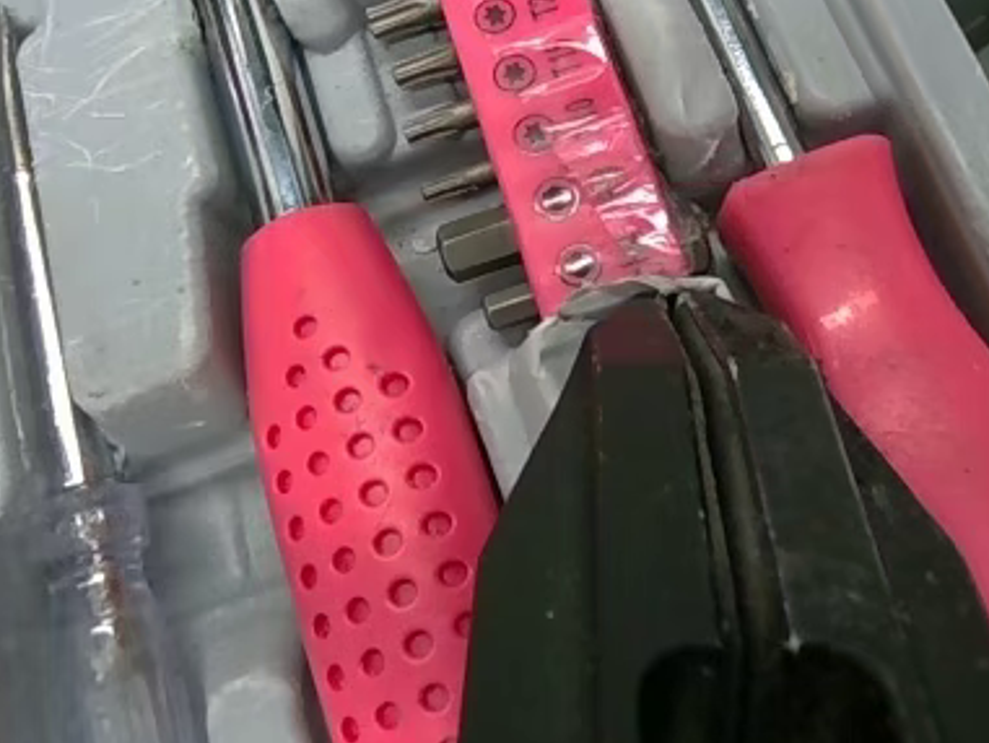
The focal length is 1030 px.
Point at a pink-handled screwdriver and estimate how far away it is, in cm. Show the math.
Location: (821, 235)
Edge pixels: (757, 291), (905, 210)
Apparent size = sqrt((905 - 757)^2 + (291 - 210)^2) = 169 px
Real size: about 1.7 cm
Distance = focal length * real size / apparent size = 1030 * 1.7 / 169 = 10.4 cm
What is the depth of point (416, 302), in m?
0.108
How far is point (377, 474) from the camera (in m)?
0.098
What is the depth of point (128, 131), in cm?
11.4
